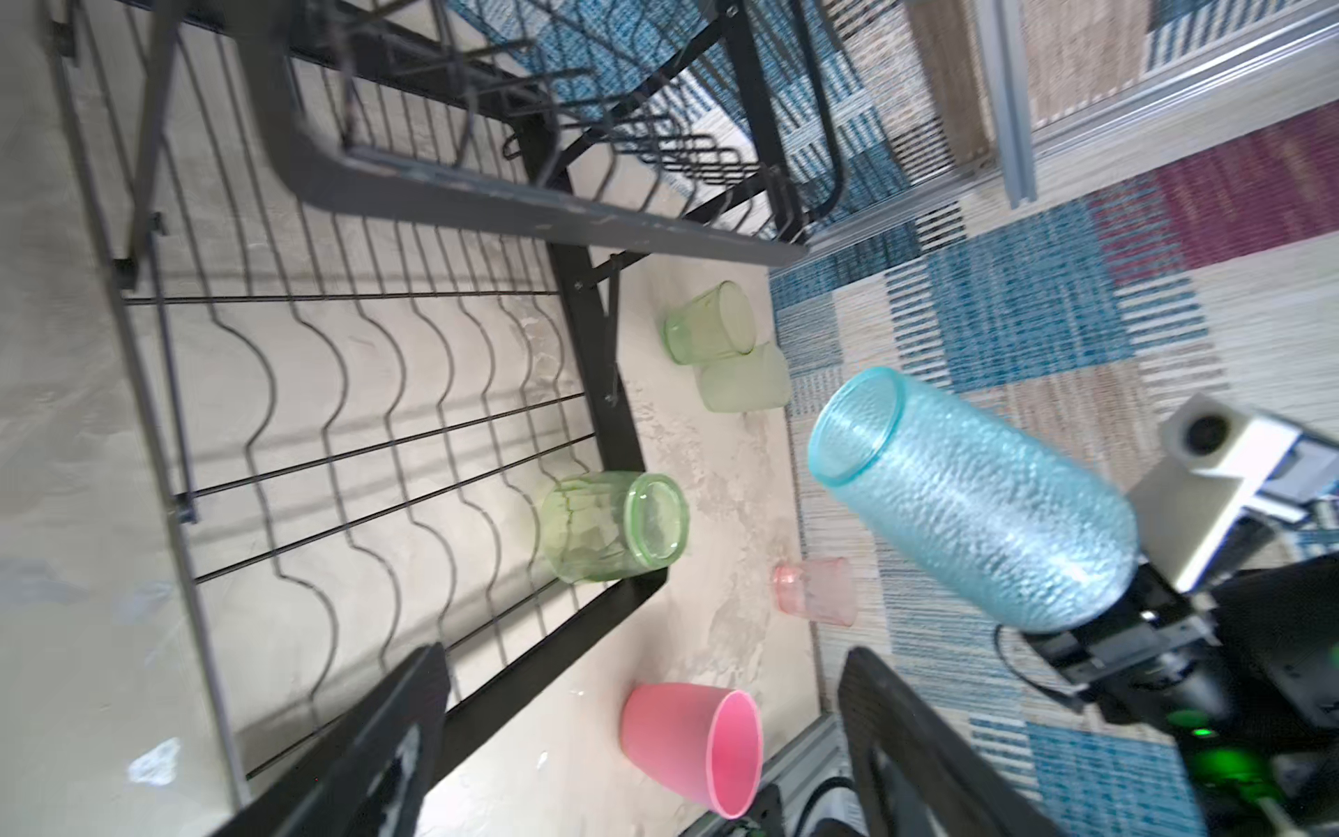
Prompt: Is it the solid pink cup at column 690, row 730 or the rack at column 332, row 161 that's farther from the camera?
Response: solid pink cup

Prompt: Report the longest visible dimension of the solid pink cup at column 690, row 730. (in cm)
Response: 12.0

